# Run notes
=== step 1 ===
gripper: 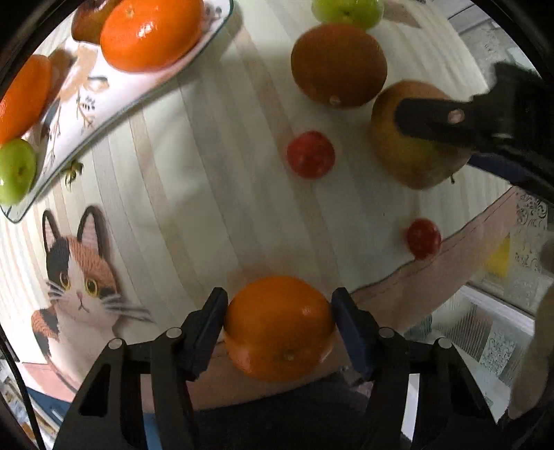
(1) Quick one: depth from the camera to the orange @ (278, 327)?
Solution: 8.5cm.
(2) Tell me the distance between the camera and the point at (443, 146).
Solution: 5.9cm.
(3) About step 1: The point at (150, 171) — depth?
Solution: 9.7cm.
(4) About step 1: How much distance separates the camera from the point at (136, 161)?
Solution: 9.4cm.
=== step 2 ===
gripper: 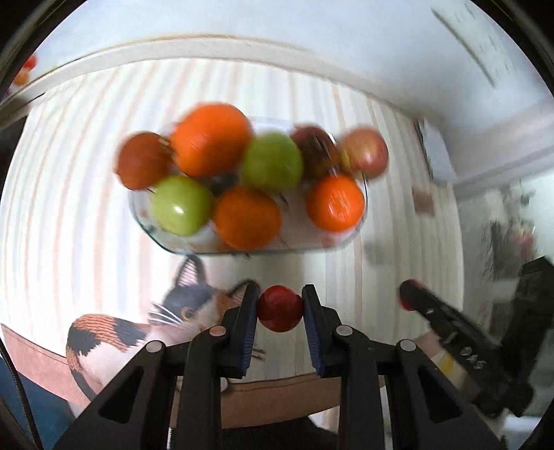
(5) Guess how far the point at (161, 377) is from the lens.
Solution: 5.3cm.
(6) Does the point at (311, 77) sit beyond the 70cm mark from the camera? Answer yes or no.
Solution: No.
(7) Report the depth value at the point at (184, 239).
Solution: 21.3cm.
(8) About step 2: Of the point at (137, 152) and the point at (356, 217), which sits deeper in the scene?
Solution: The point at (356, 217).
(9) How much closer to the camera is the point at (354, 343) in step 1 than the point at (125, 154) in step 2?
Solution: 6.9cm.
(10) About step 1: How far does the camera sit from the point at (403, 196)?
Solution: 12.0cm.
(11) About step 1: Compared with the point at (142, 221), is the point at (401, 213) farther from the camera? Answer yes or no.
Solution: Yes.
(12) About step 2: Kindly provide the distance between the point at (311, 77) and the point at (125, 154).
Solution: 32.9cm.
